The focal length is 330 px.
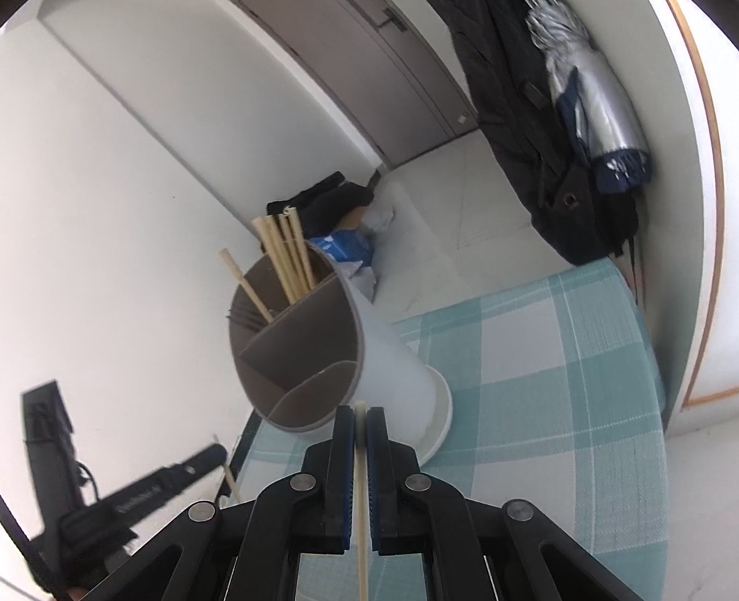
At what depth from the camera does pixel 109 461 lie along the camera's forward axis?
704mm

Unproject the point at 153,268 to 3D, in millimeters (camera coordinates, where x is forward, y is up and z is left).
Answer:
(1019, 134, 786)

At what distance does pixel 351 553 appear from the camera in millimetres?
209

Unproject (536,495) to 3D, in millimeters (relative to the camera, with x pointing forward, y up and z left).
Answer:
(166, -124, -111)

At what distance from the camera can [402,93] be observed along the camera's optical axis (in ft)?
6.831

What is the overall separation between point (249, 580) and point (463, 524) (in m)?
0.047

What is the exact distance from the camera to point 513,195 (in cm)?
124.4

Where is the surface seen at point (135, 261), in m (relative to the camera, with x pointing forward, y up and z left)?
(0.962, 0.160, 0.837)

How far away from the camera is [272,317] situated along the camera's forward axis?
0.859ft

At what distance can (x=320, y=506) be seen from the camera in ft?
0.230

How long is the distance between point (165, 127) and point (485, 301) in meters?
1.579

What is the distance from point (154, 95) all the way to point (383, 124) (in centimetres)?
168.6

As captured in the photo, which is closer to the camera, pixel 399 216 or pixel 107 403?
pixel 107 403

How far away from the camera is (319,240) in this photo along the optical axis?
4.561 feet

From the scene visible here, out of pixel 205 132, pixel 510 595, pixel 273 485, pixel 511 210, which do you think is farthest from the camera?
pixel 205 132

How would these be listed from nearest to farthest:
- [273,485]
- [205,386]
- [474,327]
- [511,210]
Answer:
[273,485], [474,327], [205,386], [511,210]

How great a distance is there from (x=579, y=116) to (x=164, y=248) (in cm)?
128.3

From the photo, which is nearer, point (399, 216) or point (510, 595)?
point (510, 595)

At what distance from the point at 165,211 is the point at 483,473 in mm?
1350

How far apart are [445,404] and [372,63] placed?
2481mm

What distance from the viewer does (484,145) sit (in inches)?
72.00

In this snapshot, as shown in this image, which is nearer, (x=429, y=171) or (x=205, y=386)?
(x=205, y=386)

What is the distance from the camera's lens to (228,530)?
0.058m
